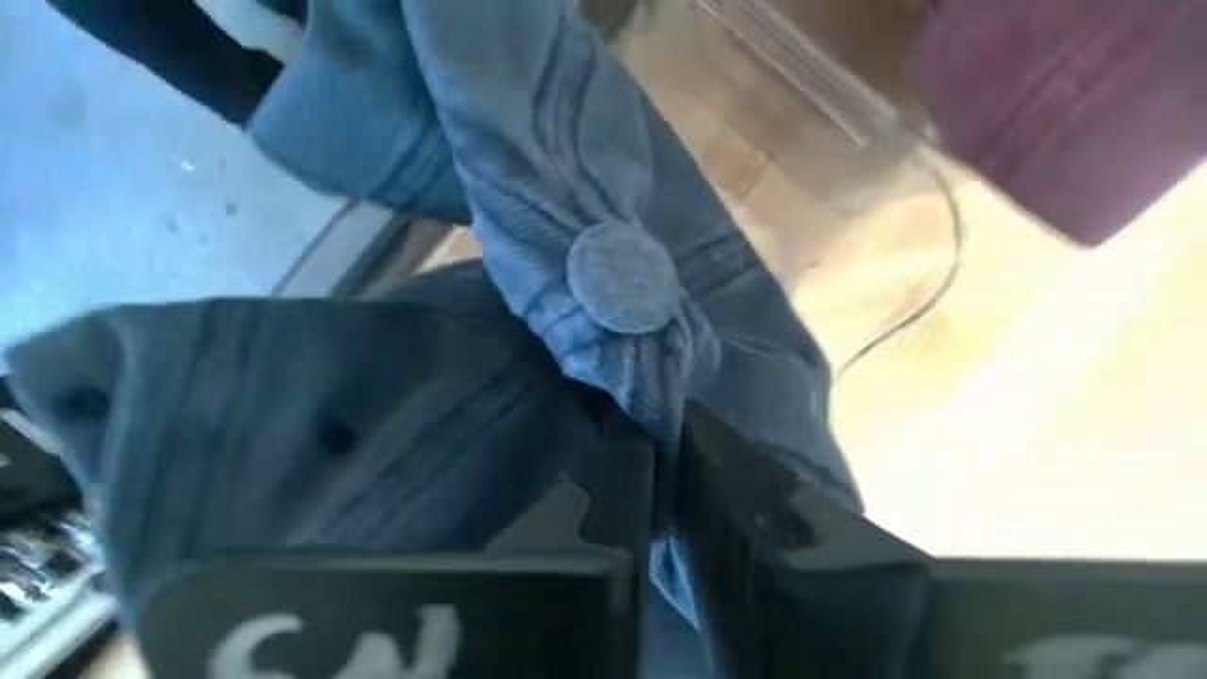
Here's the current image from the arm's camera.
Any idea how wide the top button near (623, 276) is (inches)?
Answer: 1
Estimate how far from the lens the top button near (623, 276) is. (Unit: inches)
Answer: 4
